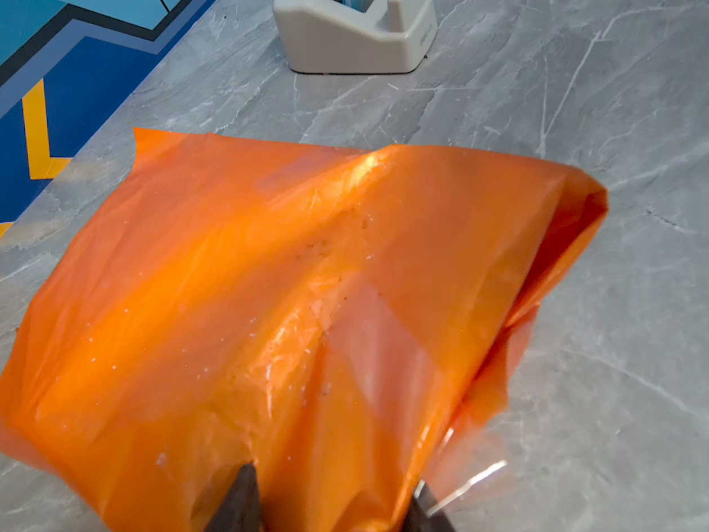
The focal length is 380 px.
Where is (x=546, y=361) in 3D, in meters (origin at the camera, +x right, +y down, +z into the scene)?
(0.080, 0.038, 0.164)

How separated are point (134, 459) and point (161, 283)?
0.180 ft

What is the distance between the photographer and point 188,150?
0.176 meters

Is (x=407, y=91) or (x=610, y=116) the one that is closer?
(x=610, y=116)

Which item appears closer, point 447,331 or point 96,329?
point 447,331

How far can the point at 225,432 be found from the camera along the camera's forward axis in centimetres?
9.6

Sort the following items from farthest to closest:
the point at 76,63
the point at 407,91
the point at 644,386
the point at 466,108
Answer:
the point at 76,63 > the point at 407,91 > the point at 466,108 > the point at 644,386

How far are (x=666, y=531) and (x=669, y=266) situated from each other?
96 millimetres

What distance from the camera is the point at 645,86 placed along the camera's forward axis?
22.0 centimetres

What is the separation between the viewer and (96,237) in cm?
16.4

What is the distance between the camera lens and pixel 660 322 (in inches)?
6.36

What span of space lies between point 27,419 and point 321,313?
111mm

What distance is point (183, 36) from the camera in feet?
1.486

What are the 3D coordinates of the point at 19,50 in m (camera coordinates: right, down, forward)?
(-0.310, -0.186, 0.332)

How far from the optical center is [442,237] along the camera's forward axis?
0.108 m

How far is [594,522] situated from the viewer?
13.6 centimetres

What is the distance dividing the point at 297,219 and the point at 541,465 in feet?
0.411

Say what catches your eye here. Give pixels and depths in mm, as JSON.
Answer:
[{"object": "tape dispenser", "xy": [351, 29], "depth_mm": 272}, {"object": "paper", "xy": [270, 292], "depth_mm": 116}]
